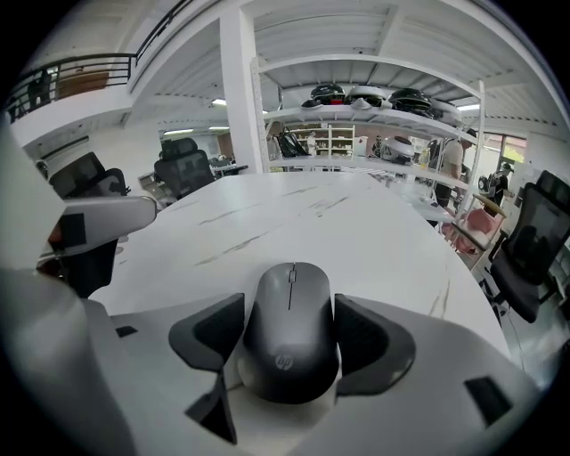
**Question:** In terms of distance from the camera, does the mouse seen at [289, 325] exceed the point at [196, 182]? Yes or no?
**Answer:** no

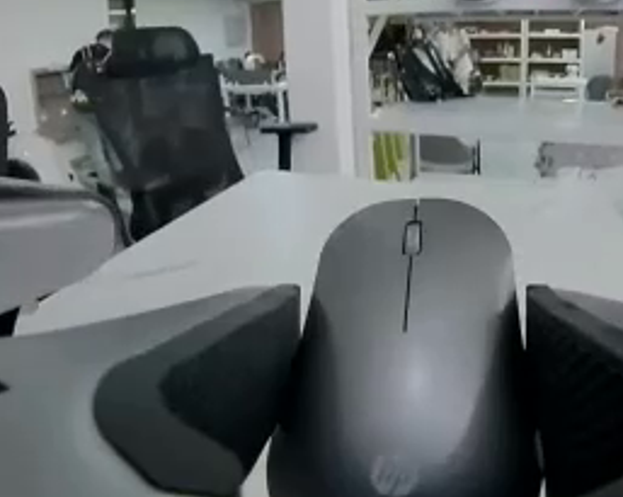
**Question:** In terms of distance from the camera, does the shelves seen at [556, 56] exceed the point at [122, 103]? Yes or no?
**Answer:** yes

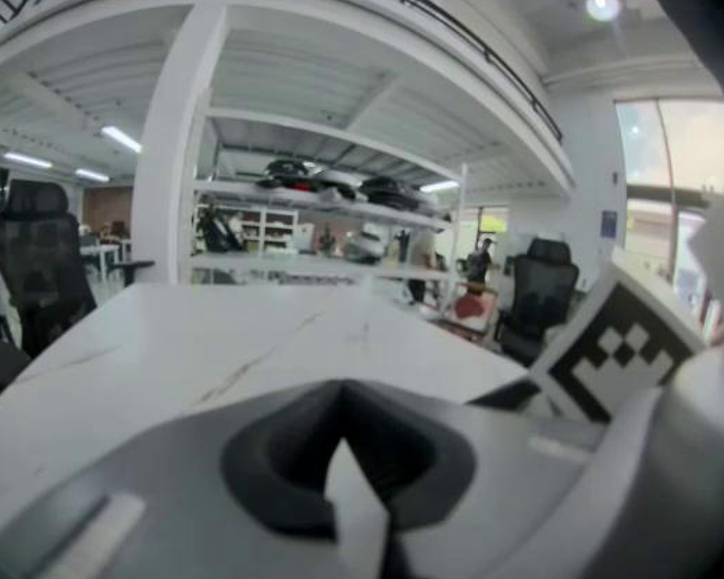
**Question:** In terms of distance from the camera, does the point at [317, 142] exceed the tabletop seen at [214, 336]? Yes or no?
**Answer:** yes

